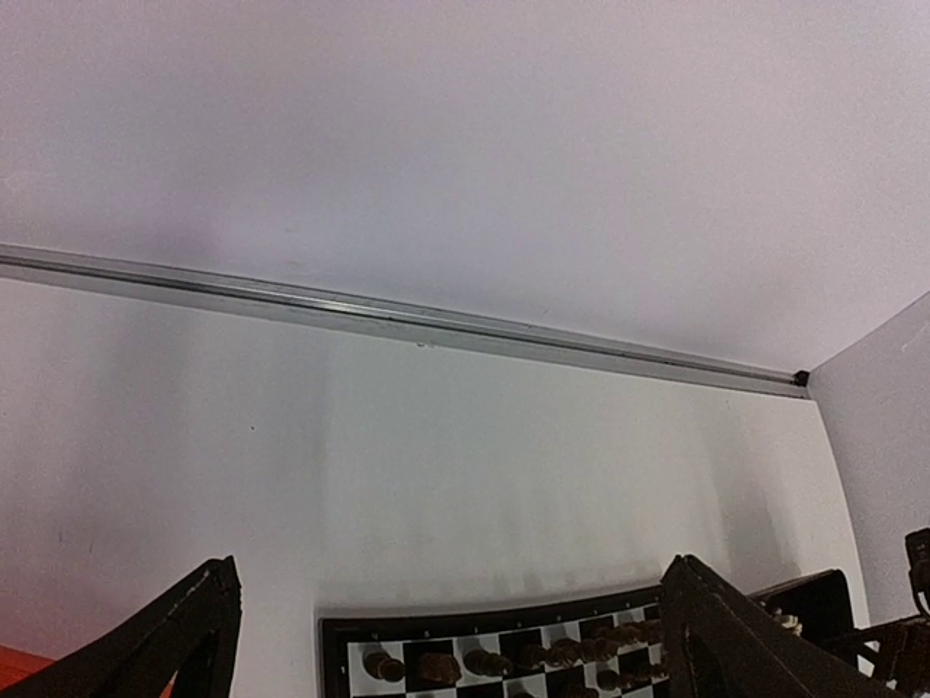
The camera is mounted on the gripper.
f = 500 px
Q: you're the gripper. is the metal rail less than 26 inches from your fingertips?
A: Yep
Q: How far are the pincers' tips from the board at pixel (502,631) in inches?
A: 9 inches
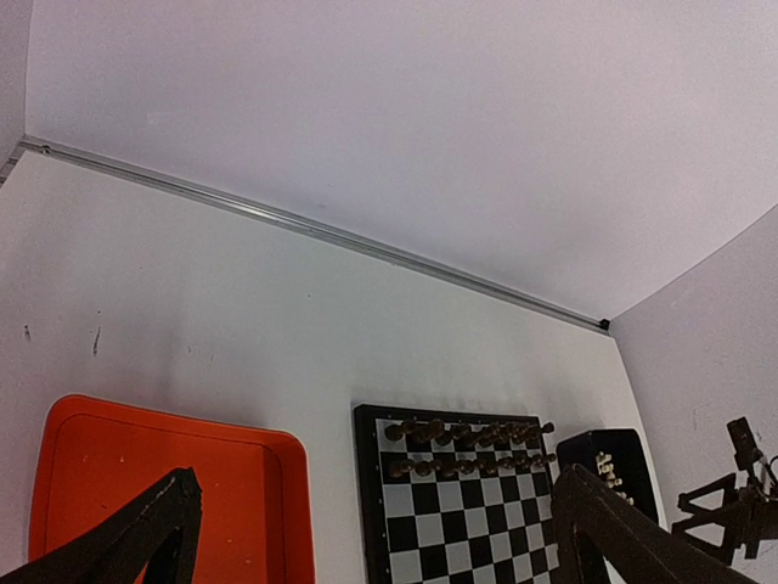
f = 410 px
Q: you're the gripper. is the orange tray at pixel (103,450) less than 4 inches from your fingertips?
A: Nope
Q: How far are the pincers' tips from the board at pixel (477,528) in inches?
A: 14 inches
